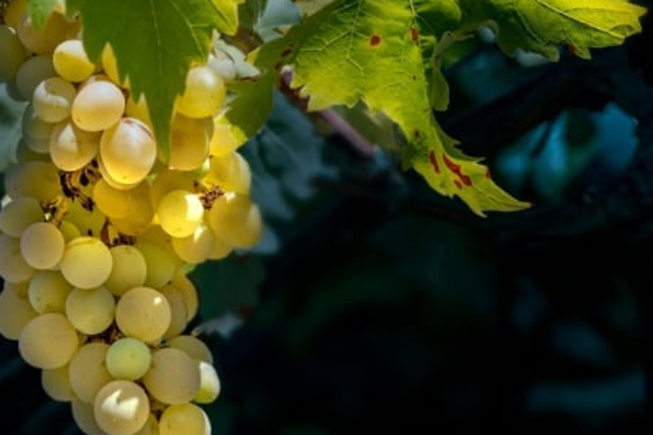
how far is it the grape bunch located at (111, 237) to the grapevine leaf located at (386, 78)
roughly 9.4 cm
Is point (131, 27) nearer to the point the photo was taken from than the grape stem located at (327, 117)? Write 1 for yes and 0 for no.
1
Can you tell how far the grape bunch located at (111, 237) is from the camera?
roughly 58.0 cm
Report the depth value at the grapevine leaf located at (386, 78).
roughly 56.7 cm
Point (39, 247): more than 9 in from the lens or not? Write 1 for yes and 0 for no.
1
